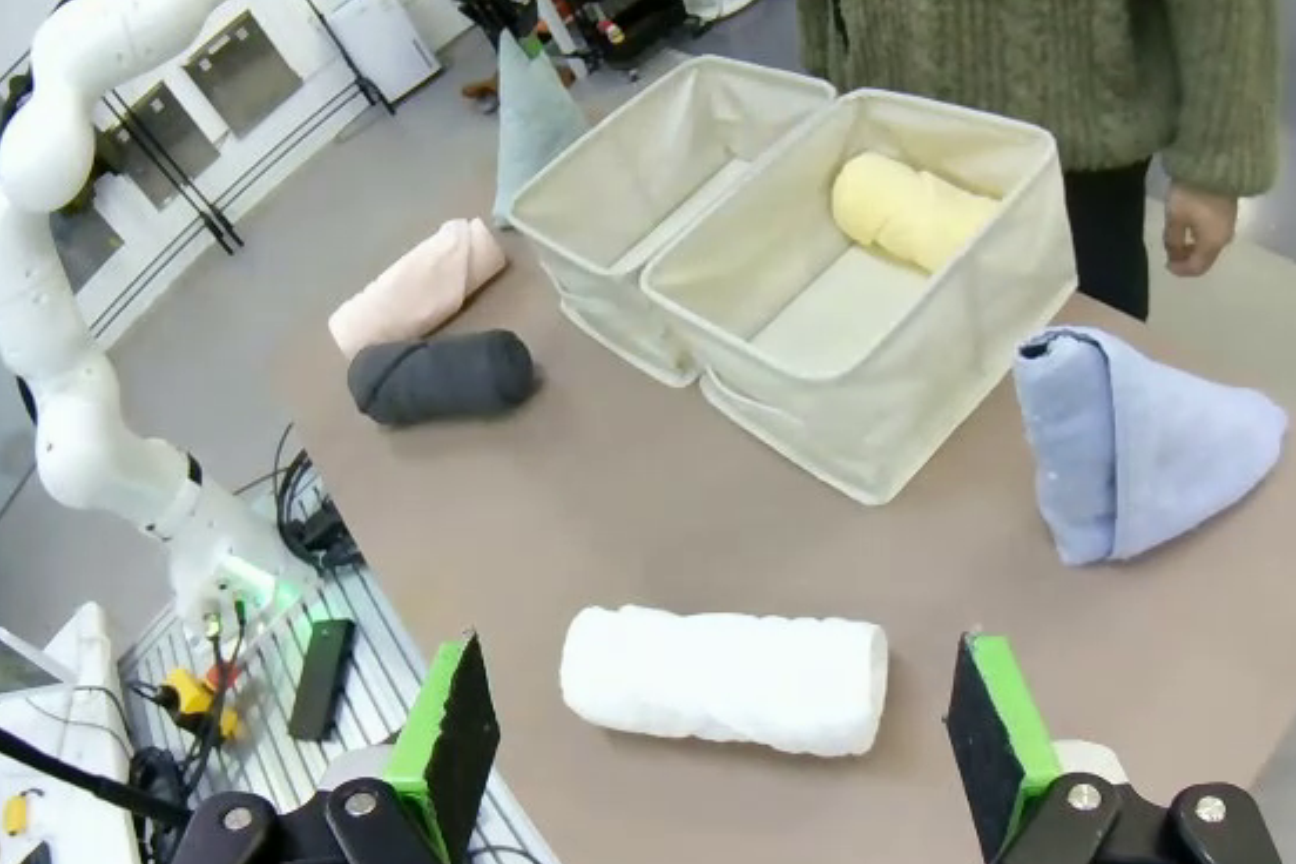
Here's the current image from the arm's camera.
Question: If this photo were flipped top to bottom, which half would the light blue towel near 1149,447 appear in, right or left?
Answer: Right

Question: To centre the yellow roll near 898,207, which direction would be productive to pan, left or right?
Answer: Right

